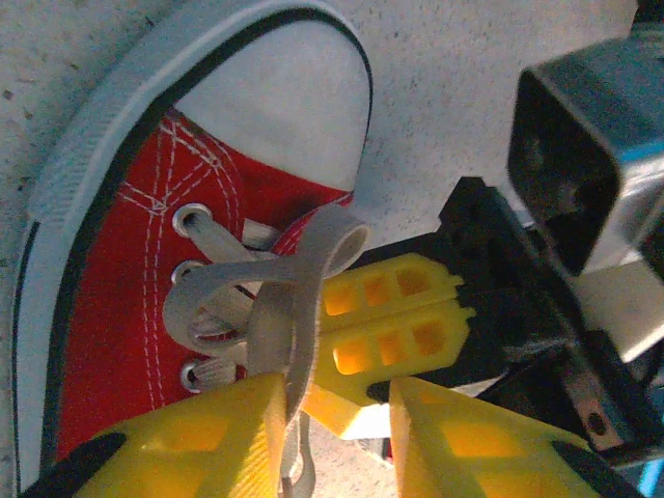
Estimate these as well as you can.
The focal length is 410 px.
Straight-line range from the fingertips to the shoe at column 231, row 116: seventy millimetres.
